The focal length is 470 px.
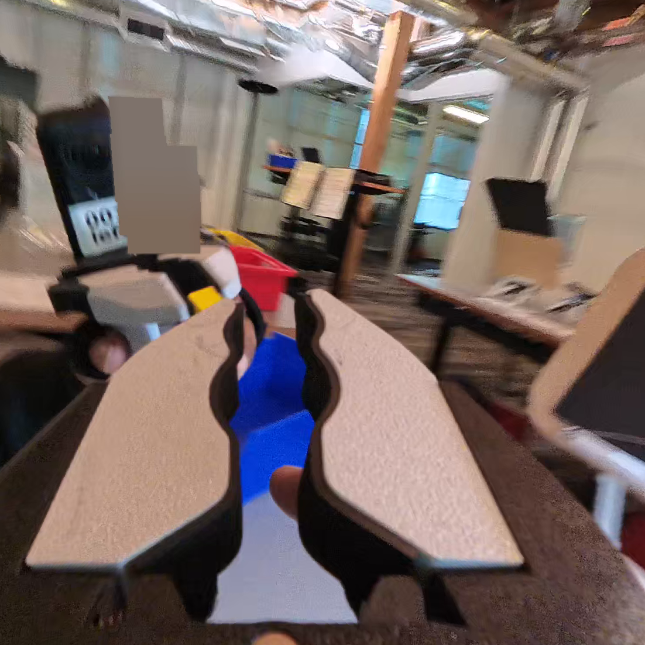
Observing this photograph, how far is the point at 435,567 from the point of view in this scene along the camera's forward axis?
0.063 m

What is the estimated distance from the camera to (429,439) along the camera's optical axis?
83 millimetres

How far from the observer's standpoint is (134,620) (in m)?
0.053

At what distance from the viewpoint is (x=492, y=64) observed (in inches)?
179.99

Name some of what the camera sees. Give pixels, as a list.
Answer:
- blue bin [270, 410]

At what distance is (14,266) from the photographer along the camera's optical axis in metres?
0.989

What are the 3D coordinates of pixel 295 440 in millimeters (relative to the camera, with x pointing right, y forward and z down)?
(-34, 533, 137)

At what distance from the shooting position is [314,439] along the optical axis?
81 mm

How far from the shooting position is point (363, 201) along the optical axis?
13.135ft

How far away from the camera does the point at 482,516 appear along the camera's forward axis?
7.1 cm
